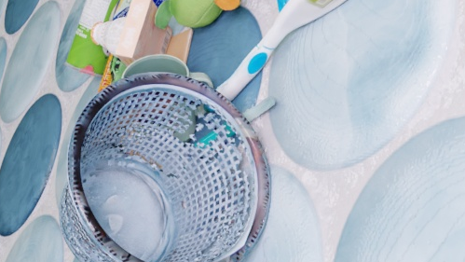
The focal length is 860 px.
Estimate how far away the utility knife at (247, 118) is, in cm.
103.0
